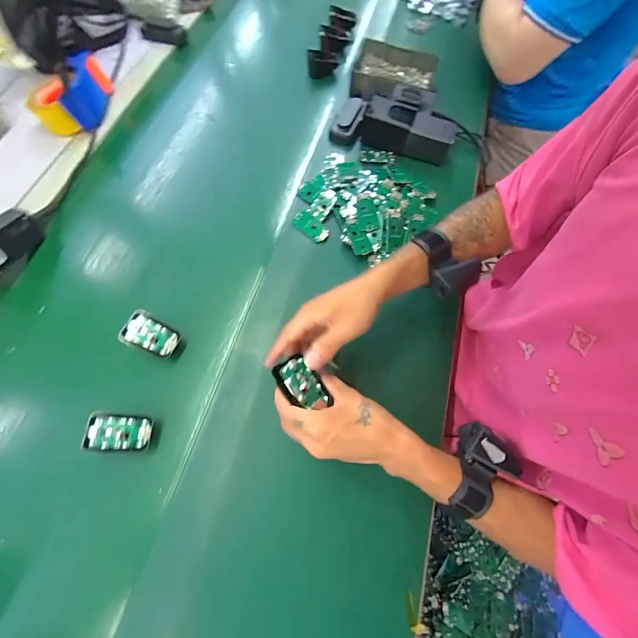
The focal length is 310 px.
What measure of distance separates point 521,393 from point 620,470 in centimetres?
12.3

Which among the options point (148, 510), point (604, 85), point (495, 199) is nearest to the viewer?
point (495, 199)

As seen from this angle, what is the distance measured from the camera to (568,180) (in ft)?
0.998

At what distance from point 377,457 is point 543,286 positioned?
9.02 inches

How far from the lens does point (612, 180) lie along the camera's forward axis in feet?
0.773

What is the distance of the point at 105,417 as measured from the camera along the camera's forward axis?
0.379 m

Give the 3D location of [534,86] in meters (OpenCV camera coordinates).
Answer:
(0.469, -0.504, 0.684)

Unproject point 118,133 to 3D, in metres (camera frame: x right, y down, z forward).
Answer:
(-0.387, -0.357, 0.607)

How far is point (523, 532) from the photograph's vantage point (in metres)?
0.307

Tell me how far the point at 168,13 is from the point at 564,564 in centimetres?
121.9

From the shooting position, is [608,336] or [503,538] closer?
[608,336]

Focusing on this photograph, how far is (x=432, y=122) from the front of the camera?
0.566 metres

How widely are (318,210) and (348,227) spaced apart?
0.218ft

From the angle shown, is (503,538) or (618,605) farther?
(503,538)

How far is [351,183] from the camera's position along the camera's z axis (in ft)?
1.738

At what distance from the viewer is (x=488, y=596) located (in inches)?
24.12

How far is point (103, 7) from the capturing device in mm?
731

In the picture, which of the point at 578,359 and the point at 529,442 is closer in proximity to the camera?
the point at 578,359

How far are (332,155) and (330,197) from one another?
12.9 cm

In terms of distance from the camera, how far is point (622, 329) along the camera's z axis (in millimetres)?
212

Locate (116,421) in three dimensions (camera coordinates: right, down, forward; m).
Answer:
(-0.246, 0.125, 0.383)

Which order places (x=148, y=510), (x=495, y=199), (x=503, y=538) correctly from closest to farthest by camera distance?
(x=503, y=538), (x=495, y=199), (x=148, y=510)

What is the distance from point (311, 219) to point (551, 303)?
353mm
